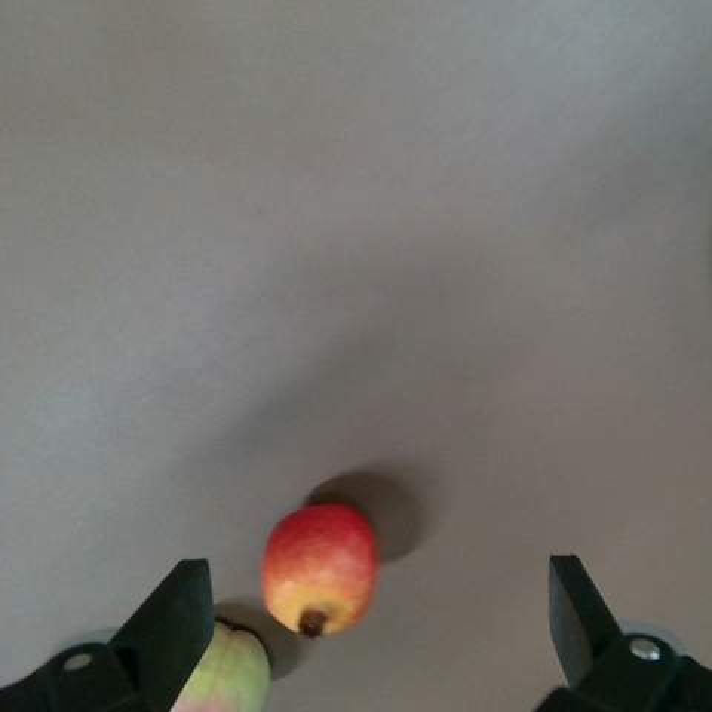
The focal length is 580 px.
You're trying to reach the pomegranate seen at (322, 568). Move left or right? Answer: Left
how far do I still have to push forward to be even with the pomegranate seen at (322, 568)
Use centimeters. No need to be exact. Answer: About 18 centimeters
